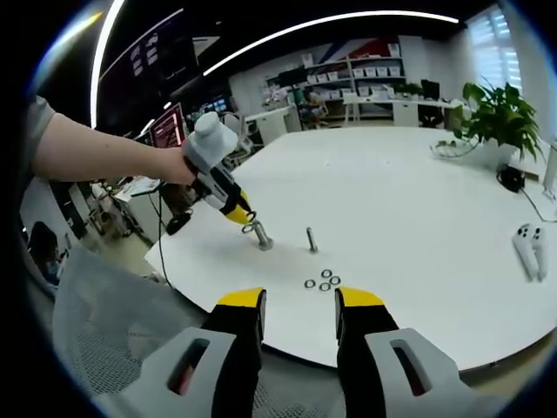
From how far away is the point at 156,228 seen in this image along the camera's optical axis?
1.934 m

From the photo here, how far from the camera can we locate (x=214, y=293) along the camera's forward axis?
31.9cm

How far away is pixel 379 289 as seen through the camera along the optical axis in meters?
0.249

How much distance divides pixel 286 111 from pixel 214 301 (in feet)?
12.997

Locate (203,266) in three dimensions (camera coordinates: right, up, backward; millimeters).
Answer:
(-214, -139, -388)

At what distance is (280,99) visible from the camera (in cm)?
437.9

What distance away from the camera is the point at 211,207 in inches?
24.67

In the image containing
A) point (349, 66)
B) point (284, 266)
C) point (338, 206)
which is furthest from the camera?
point (349, 66)

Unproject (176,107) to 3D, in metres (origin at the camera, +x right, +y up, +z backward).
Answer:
(-0.518, 0.450, -0.606)

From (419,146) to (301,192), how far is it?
58.3 centimetres

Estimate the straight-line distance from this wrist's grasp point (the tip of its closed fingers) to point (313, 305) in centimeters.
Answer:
16.6

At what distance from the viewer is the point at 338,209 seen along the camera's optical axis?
0.438 m

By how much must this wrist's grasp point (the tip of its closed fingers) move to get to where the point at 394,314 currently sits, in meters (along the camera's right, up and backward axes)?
(0.138, -0.100, -0.079)

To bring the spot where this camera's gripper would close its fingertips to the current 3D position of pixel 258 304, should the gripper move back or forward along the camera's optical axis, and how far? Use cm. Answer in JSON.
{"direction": "back", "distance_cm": 4.1}

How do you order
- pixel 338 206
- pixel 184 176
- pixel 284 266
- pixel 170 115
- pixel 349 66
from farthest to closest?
1. pixel 349 66
2. pixel 170 115
3. pixel 338 206
4. pixel 284 266
5. pixel 184 176

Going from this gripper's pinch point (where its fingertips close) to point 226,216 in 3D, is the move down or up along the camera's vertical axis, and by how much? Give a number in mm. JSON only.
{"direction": "up", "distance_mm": 42}

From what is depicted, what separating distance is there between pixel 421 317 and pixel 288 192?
48.0 cm

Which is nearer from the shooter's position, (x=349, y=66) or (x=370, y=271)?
(x=370, y=271)

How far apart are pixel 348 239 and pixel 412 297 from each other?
0.175 m

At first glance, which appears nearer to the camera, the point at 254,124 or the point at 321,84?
the point at 254,124

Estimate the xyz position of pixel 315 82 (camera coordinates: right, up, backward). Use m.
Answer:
(0.680, 3.753, -4.510)

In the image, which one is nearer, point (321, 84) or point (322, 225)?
point (322, 225)

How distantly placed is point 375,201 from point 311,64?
224.22 inches

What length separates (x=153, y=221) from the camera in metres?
1.876

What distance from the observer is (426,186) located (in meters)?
0.414

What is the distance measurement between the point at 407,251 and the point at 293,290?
0.722 feet

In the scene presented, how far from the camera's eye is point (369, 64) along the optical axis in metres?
3.476
